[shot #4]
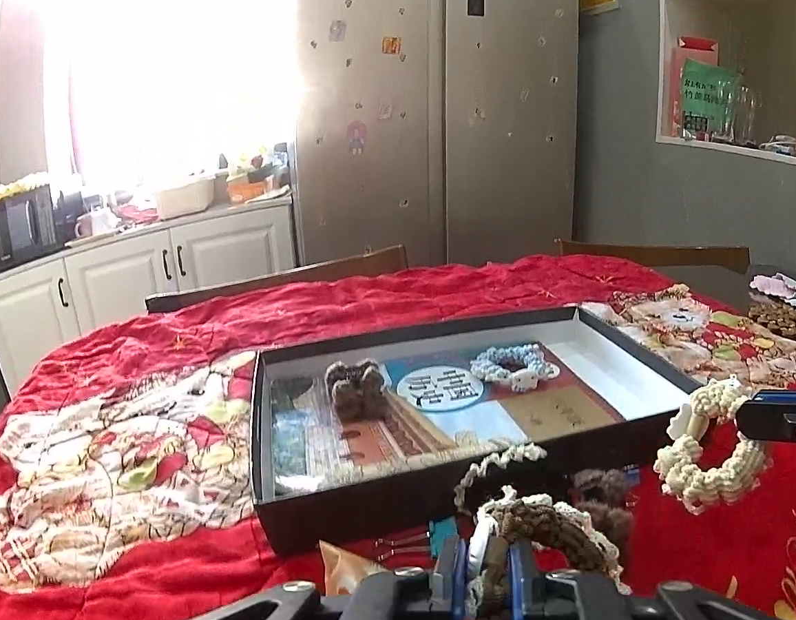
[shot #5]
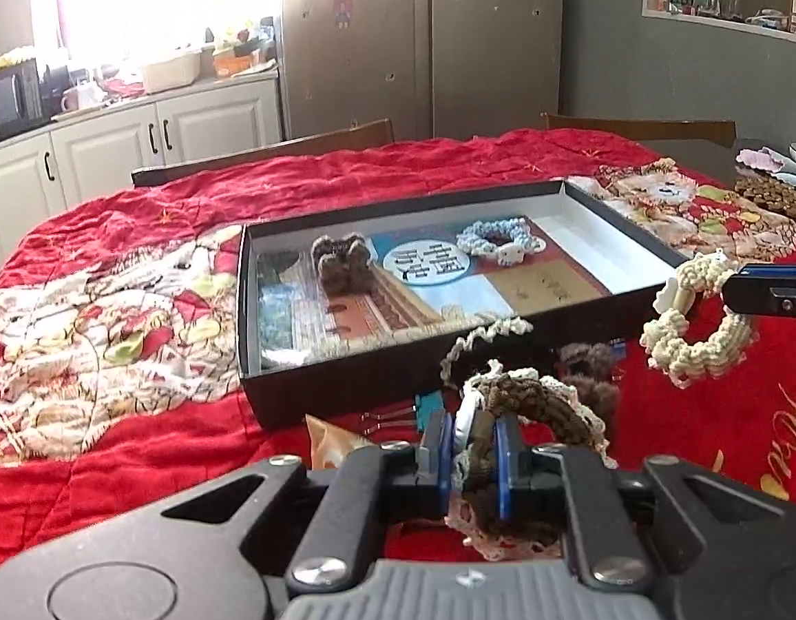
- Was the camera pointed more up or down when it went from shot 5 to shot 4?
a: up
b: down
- a
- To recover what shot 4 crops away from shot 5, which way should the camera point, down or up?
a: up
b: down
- b
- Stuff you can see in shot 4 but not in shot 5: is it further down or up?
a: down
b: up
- b
